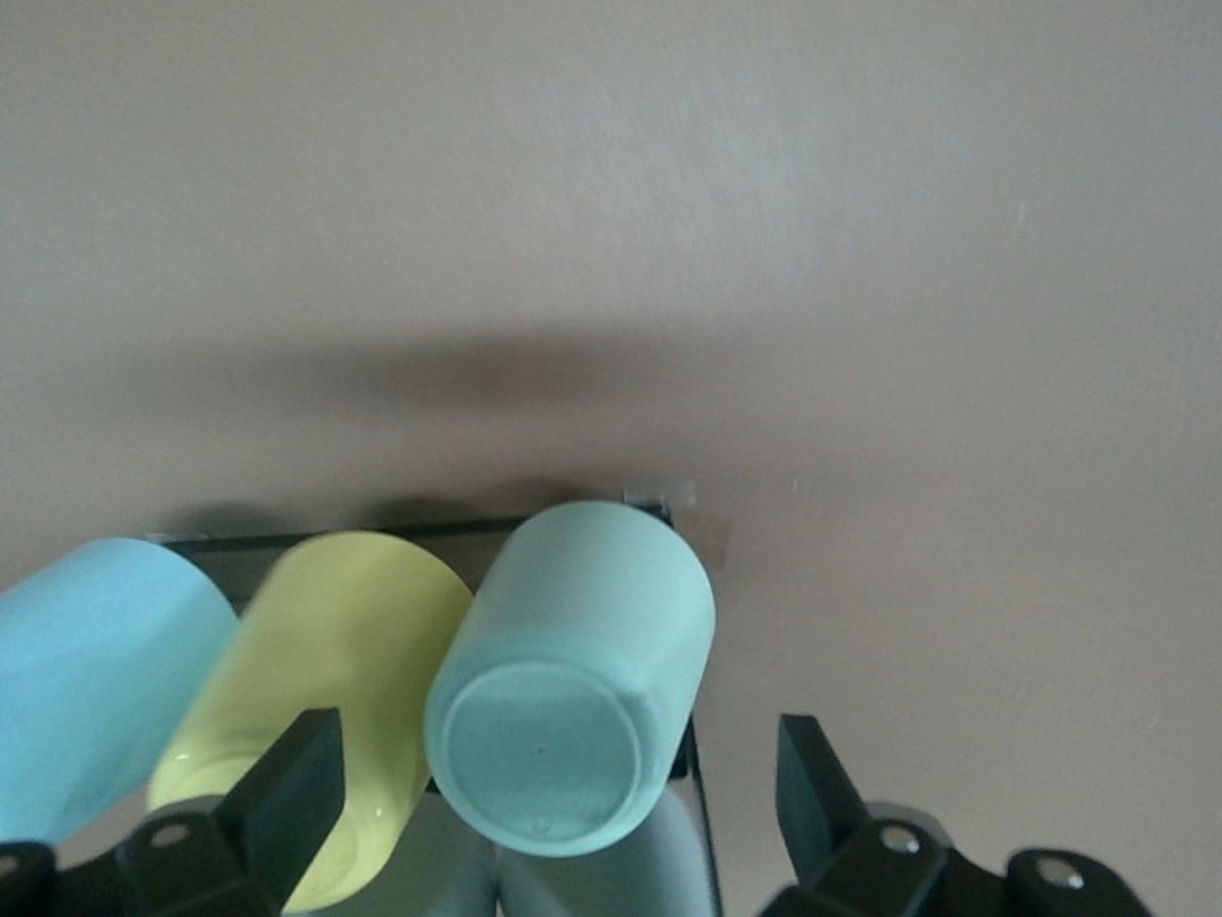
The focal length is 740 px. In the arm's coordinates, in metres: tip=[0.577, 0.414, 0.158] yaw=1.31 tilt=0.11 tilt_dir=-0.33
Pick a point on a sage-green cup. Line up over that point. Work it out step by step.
Sage-green cup: pixel (575, 667)
Spot straight below the gripper: (567, 727)
Gap right in the picture ≈ 0.001 m
Gap up in the picture ≈ 0.014 m
Picture right, in the arm's axes = (cos(yaw), sin(yaw)) = (cos(1.31), sin(1.31)) = (0.258, 0.966)
Picture up, in the arm's axes = (-sin(yaw), cos(yaw)) = (-0.966, 0.258)
Move = gap right × picture right + gap up × picture up = 0.001 × (0.258, 0.966) + 0.014 × (-0.966, 0.258) = (-0.013, 0.005) m
Target = tip + move = (0.577, 0.414) + (-0.013, 0.005) = (0.564, 0.419) m
Length of the move = √((-0.013)² + 0.005²) = 0.014 m
Already lined up (within 0.02 m)? 0.014 < 0.02, so yes
